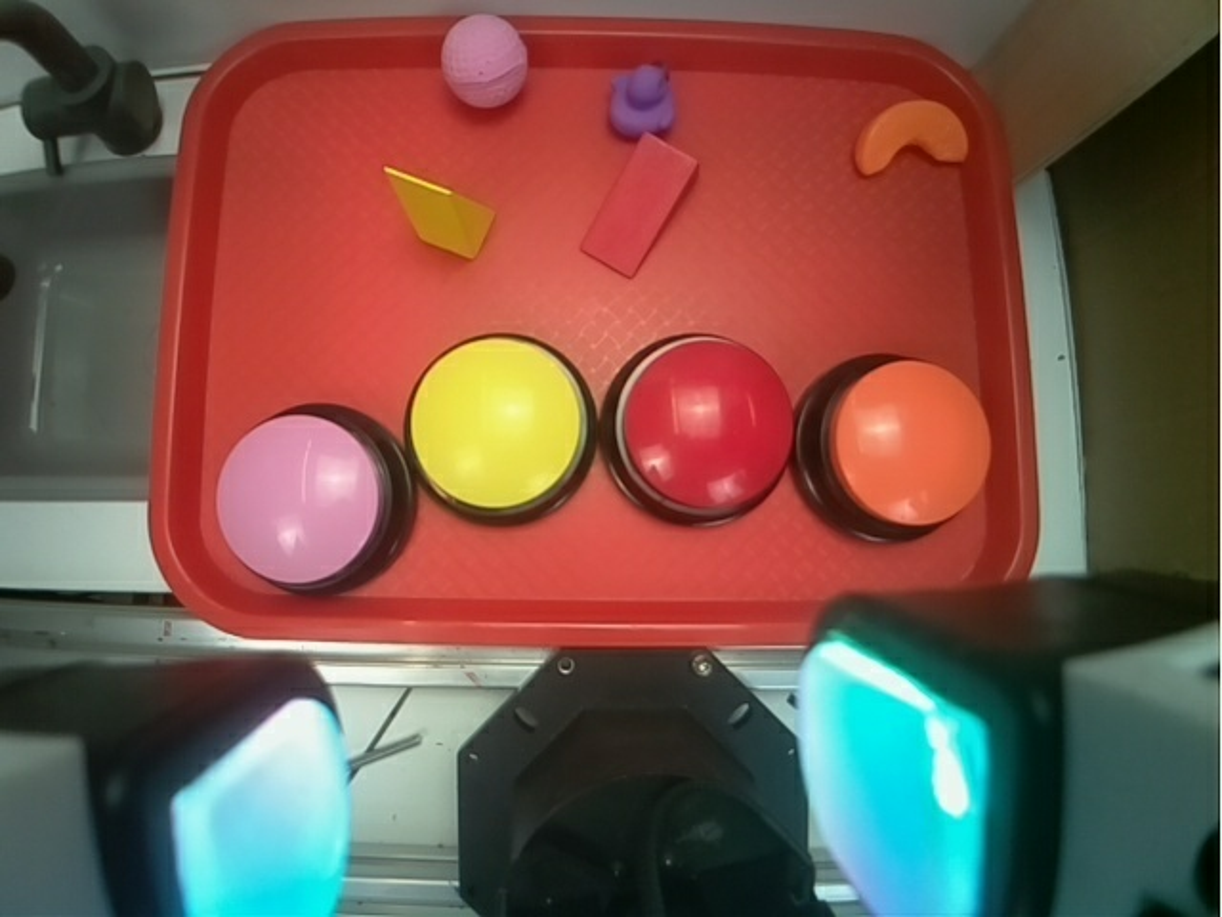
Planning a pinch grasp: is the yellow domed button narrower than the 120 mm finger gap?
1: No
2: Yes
2
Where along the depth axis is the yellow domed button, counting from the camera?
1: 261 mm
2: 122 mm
1
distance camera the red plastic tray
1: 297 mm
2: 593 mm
1
